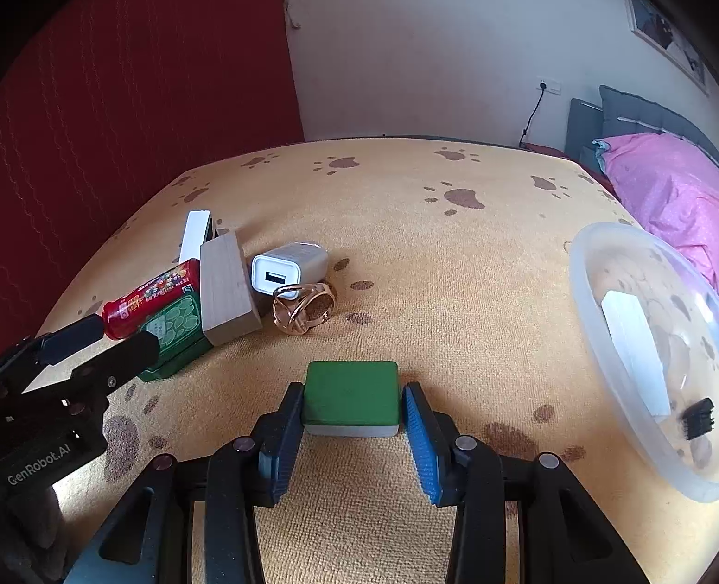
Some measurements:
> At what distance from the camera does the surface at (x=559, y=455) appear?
9.0 centimeters.
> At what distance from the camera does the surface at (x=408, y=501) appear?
8.9 centimeters.
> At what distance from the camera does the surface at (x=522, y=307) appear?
15.4 centimeters.
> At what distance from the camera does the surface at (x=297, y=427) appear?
9.4 centimeters.
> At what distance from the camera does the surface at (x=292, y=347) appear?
14.9 centimeters.
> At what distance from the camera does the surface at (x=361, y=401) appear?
10.5 centimeters.
